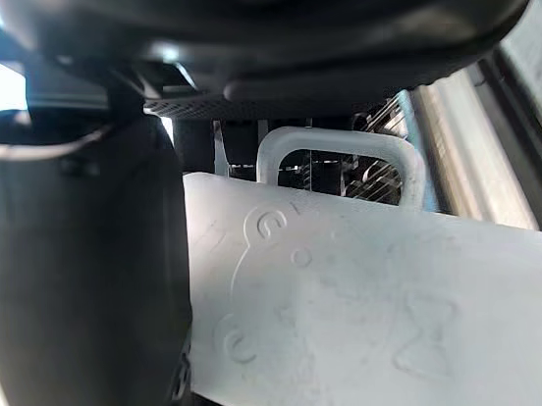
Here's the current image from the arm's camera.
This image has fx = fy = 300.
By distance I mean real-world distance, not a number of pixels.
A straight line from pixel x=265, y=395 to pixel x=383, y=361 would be one inch long.
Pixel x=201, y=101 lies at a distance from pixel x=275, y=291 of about two inches.
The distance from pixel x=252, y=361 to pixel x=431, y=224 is two inches.
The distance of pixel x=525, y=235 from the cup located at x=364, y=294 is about two inches.
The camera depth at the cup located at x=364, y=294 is three inches.
